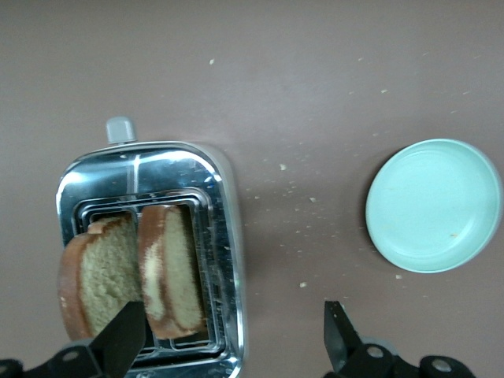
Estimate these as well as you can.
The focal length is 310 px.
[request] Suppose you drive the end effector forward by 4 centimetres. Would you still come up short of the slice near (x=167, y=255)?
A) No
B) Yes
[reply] B
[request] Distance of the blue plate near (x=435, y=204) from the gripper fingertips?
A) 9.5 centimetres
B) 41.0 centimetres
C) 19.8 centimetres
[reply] B
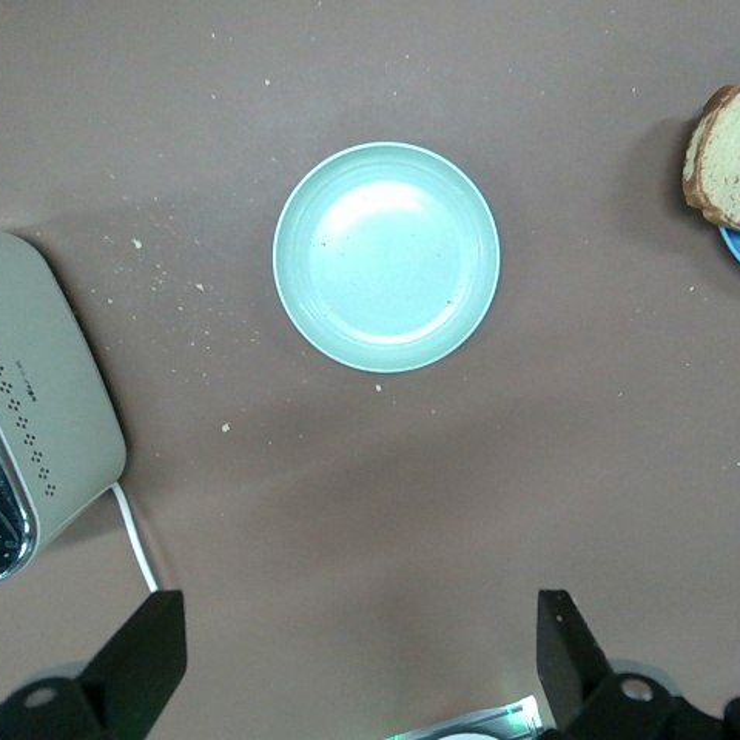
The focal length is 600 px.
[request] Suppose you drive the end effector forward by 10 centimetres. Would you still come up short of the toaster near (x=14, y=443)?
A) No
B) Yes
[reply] B
